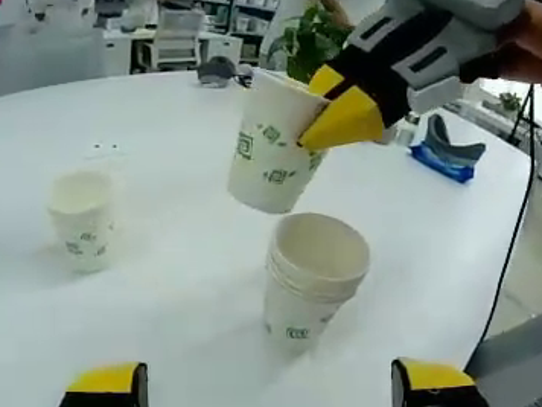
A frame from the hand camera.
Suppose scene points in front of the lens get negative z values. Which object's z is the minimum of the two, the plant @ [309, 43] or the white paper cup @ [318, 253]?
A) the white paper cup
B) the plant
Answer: B)
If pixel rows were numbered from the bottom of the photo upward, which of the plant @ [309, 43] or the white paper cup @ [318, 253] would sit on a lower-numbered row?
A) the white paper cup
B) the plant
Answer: A)
